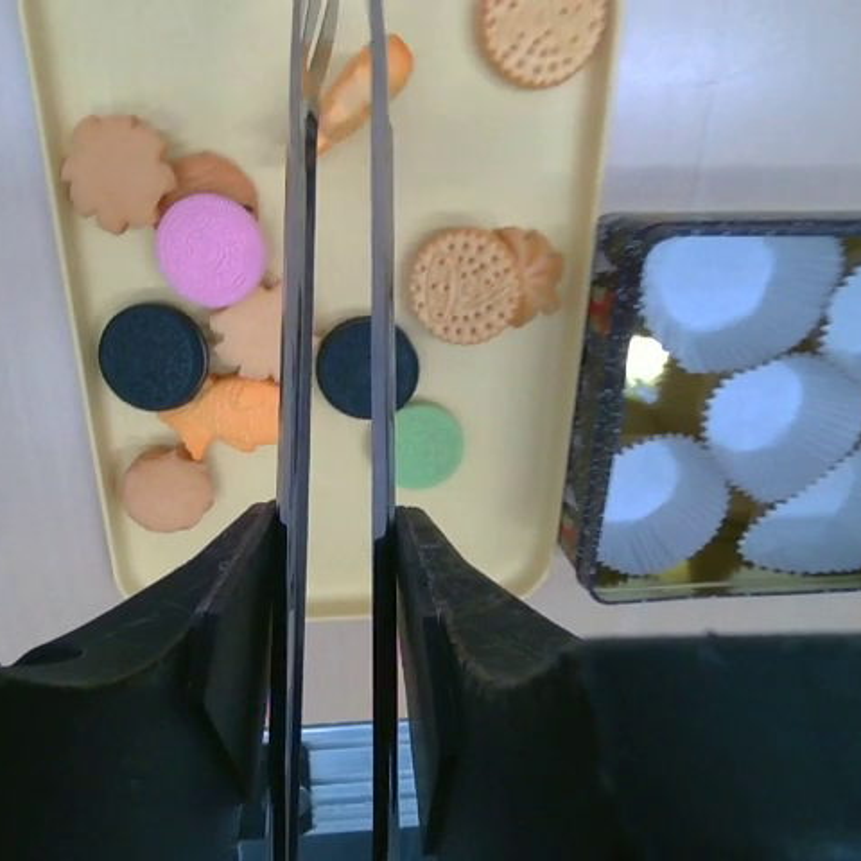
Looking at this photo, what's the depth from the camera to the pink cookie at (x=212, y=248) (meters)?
About 0.277 meters.
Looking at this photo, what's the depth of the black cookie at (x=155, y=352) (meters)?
About 0.291 meters.
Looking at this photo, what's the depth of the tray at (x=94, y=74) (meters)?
About 0.264 meters.
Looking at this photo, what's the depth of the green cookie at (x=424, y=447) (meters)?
About 0.332 meters.
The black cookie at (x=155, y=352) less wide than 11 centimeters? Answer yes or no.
Yes
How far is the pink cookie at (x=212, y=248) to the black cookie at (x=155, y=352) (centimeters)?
I'd say 5.0 centimeters.
